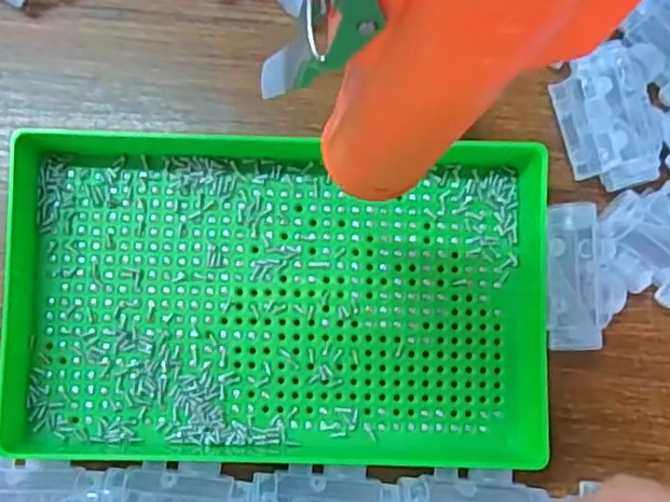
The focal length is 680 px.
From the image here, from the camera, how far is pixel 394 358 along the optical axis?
12.96 inches

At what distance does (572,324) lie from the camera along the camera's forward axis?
0.329 meters

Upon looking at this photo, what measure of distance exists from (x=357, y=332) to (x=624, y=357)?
13.8cm

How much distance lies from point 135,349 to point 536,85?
245 mm

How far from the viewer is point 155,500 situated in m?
0.295

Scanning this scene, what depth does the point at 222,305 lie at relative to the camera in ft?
1.059

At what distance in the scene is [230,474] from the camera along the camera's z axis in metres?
0.312

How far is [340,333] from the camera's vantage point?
327 mm

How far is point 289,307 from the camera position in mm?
326

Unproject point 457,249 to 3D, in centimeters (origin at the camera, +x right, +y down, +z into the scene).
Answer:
(6.0, 0.0, 34.0)

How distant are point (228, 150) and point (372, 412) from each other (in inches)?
5.74

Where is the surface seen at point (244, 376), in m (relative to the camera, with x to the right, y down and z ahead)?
(-0.044, 0.061, 0.319)

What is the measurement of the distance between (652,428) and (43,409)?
11.81 inches

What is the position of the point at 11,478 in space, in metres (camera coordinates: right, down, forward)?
(-0.151, 0.107, 0.298)

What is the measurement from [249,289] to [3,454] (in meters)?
0.133

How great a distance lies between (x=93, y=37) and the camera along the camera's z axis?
1.131ft

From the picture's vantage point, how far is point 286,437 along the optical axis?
0.316 m

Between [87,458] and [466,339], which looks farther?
[466,339]

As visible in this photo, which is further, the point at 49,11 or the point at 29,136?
the point at 49,11

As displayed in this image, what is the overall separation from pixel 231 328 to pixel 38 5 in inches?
7.69
